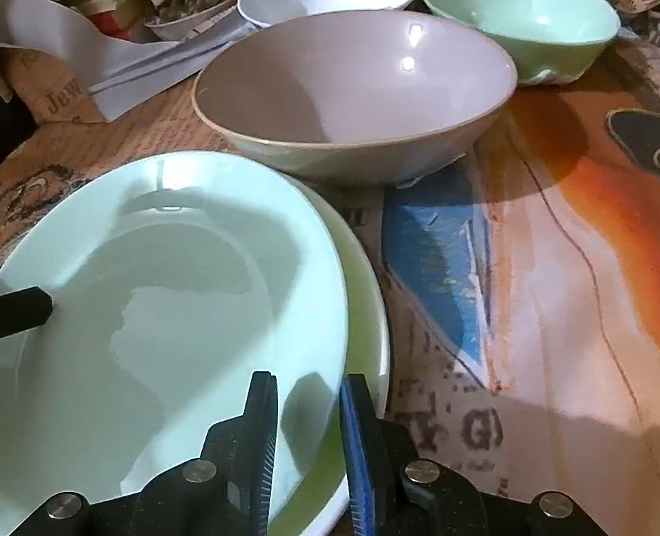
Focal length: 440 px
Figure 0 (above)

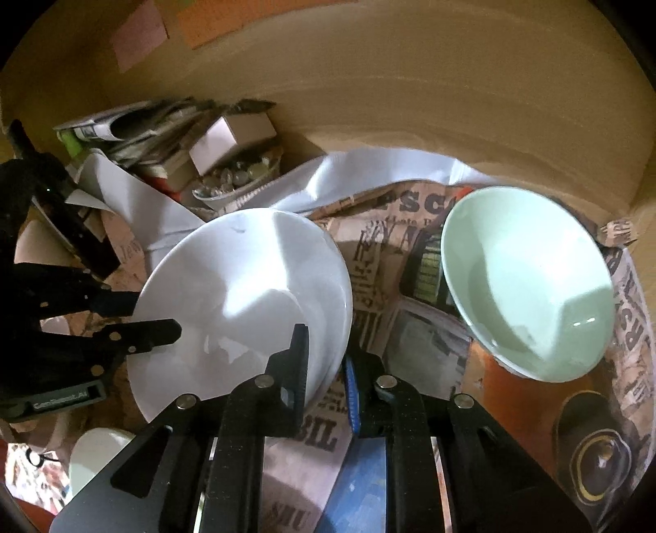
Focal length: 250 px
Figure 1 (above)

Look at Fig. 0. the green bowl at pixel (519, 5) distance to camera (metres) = 0.289
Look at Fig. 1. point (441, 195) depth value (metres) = 0.233
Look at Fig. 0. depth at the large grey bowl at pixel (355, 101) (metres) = 0.254
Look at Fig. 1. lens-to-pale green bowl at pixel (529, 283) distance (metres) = 0.151
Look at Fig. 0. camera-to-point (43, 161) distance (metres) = 0.305
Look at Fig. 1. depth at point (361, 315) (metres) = 0.173
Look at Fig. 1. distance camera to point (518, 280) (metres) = 0.155
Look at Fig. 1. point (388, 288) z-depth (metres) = 0.181
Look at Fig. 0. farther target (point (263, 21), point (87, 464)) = point (263, 21)
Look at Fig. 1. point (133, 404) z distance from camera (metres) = 0.148
